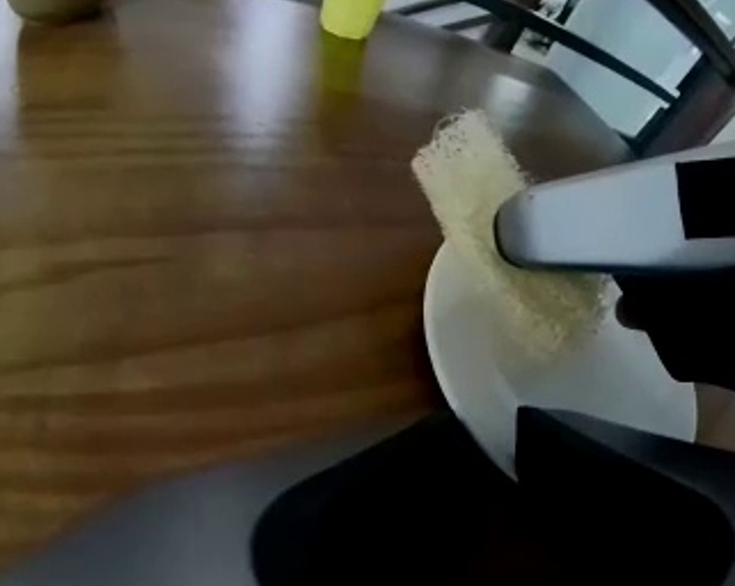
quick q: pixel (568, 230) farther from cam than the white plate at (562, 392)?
No
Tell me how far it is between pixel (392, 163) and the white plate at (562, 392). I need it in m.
Somewhere around 0.148 metres.
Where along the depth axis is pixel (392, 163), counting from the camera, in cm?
19.1 centimetres or so.
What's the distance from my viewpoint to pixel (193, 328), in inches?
4.7 inches.
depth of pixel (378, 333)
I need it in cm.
About 13.4 centimetres from the camera.
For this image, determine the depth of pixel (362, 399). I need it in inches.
About 4.7 inches from the camera.
